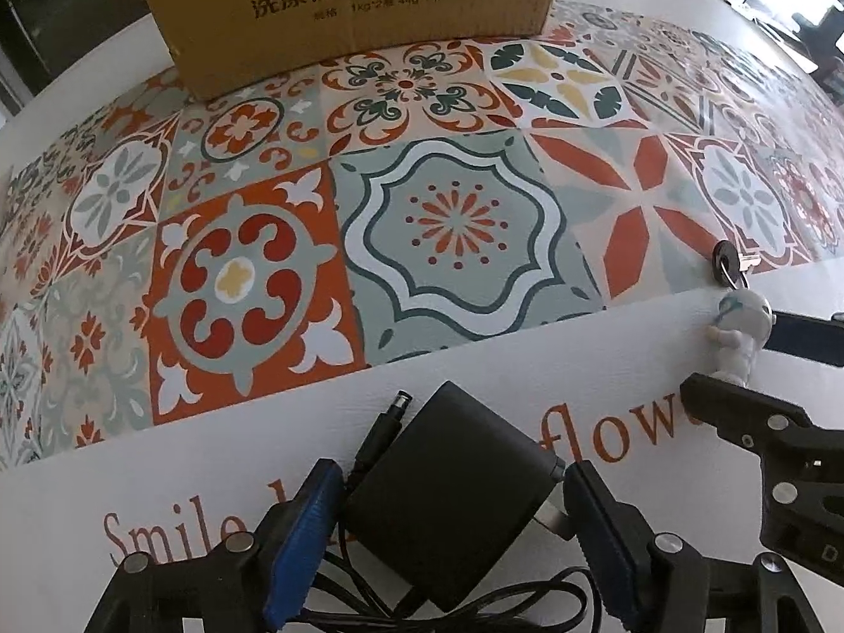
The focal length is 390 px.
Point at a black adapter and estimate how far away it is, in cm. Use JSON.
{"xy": [456, 489], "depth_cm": 10.2}
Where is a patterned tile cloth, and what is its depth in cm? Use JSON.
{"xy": [350, 215], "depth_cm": 14.4}
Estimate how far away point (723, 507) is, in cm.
12.5
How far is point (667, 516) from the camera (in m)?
0.12
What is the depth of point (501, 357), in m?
0.13
